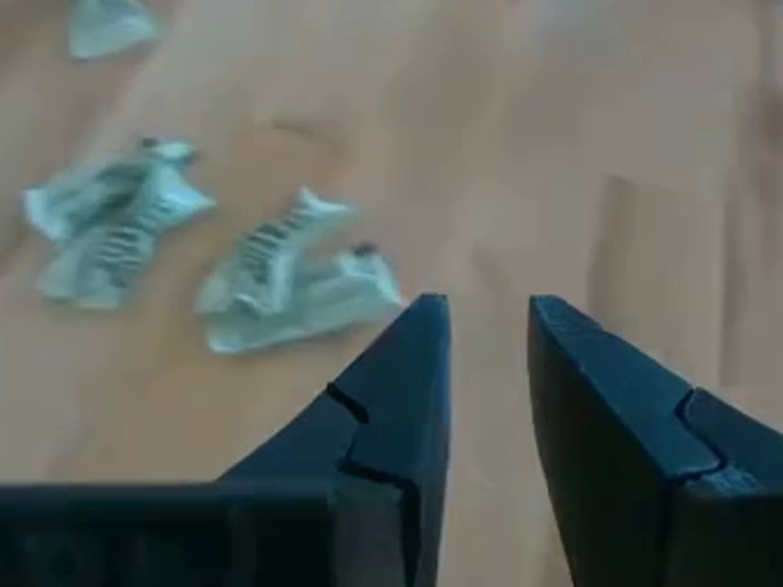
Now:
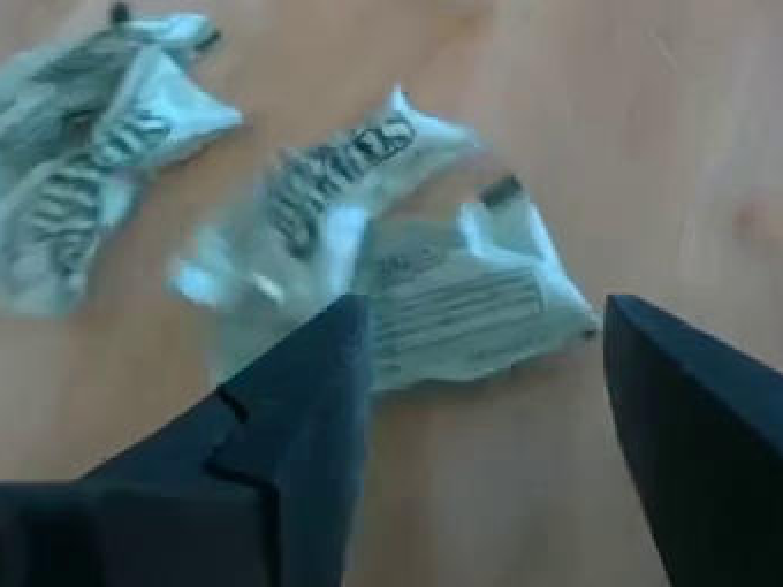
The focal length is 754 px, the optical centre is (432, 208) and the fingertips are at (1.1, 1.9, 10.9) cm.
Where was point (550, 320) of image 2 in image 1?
[383, 305]
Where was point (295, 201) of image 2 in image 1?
[254, 249]
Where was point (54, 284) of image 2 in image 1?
[110, 292]
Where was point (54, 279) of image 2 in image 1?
[111, 289]
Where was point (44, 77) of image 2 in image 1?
[98, 177]
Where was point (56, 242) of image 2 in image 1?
[113, 268]
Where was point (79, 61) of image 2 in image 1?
[117, 168]
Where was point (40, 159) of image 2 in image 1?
[92, 224]
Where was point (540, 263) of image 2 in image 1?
[379, 279]
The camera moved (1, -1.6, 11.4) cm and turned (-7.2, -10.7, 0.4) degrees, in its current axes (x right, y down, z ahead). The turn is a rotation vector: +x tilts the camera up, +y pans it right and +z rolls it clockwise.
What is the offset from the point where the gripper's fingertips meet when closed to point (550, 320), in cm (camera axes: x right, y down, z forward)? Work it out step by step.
In image 1: (383, 305)
Lens distortion: small
Without the rotation = (383, 305) rotated by (7.2, 10.7, -0.4) degrees = (525, 210)
Shift in y = 210 - 320 = -110 px
Pixels from centre = 210 - 208 = 2 px
Depth = (focal length * move down - pixels from centre * move ahead) / shift = (754 * (-1.6) - 2 * 11.4) / (-110) = (-1206.4 - 22.8) / (-110) = -1229.2 / (-110) = 11.2 cm
Right of the camera = (x - centre x) * depth / focal length = (550 - 432) * 11.2 / 754 = 1.8 cm
Down from the camera = (y - centre y) * depth / focal length = (320 - 208) * 11.2 / 754 = 1.7 cm
Offset = (right, down, depth) - fingertips = (1.8, 1.7, 11.2) - (1.1, 1.9, 10.9) = (0.7, -0.2, 0.3) cm
Between the fingers? yes
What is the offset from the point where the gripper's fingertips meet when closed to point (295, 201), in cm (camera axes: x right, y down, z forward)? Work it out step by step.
In image 1: (254, 249)
Lens distortion: small
Without the rotation = (254, 249) rotated by (7.2, 10.7, -0.4) degrees = (398, 155)
Shift in x = 398 - 295 = 103 px
Pixels from centre = 398 - 432 = -34 px
Depth = (focal length * move right - pixels from centre * move ahead) / shift = (754 * 1 - (-34) * 11.4) / 103 = (754 - (-387.6)) / 103 = 1141.6 / 103 = 11.1 cm
Right of the camera = (x - centre x) * depth / focal length = (295 - 432) * 11.1 / 754 = -2.0 cm
Down from the camera = (y - centre y) * depth / focal length = (201 - 208) * 11.1 / 754 = -0.1 cm
Offset = (right, down, depth) - fingertips = (-2.0, -0.1, 11.1) - (1.1, 1.9, 10.9) = (-3.1, -2.0, 0.2) cm
Between the fingers? maybe
